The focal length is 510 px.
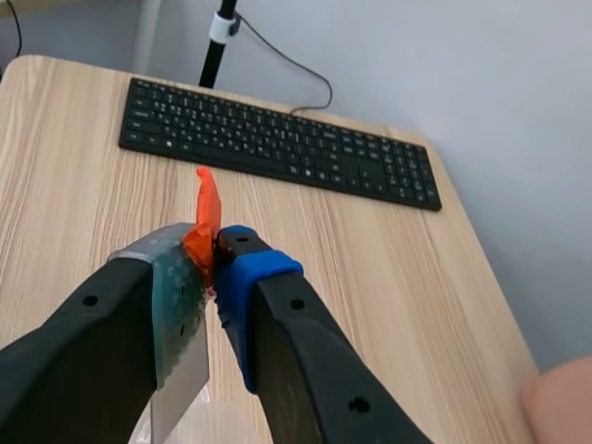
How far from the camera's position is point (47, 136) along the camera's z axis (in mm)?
525

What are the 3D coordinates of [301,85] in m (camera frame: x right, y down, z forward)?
(0.008, -0.232, 0.870)

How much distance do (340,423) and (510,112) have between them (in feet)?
2.39

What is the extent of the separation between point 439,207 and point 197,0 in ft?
1.81

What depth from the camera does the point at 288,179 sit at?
615mm

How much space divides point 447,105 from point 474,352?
36.9 centimetres

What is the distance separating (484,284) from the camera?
2.053 ft

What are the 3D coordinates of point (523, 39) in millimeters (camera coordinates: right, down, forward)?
(285, -229, 660)

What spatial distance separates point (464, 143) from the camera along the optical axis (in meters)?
0.77

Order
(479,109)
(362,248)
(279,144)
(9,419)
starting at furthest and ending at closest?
(479,109) → (279,144) → (362,248) → (9,419)

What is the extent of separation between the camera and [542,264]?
2.588 ft

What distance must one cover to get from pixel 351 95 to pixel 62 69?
1.429 feet

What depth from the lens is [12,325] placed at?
15.16 inches

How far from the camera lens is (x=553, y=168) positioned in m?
0.71

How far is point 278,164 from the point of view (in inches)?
24.18

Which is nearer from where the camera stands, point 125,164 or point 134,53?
point 125,164

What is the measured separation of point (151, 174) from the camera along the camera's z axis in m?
0.55

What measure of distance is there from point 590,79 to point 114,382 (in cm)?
70.6

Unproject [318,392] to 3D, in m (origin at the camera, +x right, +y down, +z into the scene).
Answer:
(0.003, 0.023, 0.068)

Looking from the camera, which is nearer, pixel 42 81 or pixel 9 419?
pixel 9 419

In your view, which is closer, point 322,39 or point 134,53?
point 322,39

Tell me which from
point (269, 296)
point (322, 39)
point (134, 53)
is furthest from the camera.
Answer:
point (134, 53)

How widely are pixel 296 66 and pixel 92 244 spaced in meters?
0.52
